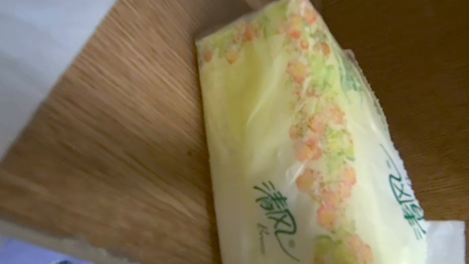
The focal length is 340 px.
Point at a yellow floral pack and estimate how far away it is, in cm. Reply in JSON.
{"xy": [319, 215], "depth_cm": 9.6}
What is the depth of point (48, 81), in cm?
7.5
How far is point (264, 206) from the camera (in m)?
0.103
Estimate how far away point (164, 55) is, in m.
0.112
